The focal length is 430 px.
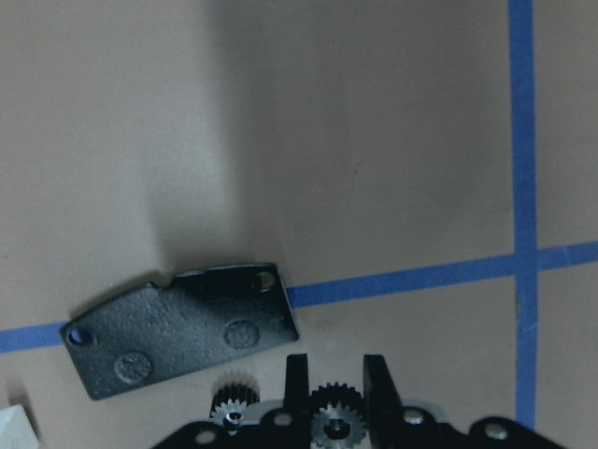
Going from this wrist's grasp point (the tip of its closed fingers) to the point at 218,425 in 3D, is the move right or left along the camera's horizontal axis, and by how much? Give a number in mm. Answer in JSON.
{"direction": "left", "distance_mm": 34}

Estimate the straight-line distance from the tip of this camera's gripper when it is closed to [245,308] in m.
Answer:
0.045

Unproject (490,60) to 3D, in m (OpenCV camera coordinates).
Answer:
(0.073, -0.065, 0.168)

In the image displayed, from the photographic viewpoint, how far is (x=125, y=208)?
169 mm

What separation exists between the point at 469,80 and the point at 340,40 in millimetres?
53

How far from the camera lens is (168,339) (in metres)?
0.173

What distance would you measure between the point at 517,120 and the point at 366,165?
6.4 centimetres

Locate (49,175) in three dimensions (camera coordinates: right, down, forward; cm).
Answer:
(-9.6, -1.9, 16.4)

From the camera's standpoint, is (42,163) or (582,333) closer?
(42,163)

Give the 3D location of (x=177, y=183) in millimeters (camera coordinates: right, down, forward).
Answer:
(-48, -17, 169)

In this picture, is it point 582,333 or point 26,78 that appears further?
point 582,333

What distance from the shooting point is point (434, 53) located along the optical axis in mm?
166

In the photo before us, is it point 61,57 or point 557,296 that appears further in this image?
point 557,296

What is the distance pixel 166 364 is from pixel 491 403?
0.494 ft

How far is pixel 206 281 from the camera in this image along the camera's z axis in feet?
0.557

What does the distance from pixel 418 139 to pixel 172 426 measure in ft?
0.534

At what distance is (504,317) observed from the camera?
19.6 centimetres

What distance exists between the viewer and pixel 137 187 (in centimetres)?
16.8

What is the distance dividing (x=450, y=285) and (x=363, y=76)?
9.6cm

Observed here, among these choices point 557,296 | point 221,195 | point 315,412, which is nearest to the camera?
point 315,412

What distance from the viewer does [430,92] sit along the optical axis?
169 millimetres

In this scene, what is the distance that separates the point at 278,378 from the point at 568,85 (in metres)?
0.172

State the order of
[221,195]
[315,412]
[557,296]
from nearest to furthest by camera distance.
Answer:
[315,412] < [221,195] < [557,296]

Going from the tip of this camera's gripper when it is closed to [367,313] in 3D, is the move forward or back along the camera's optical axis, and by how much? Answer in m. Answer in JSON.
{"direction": "forward", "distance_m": 0.029}

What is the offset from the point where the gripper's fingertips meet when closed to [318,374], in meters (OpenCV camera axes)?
(-0.005, 0.009, 0.034)

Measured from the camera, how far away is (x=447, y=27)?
0.164 m

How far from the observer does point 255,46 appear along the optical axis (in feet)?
0.524
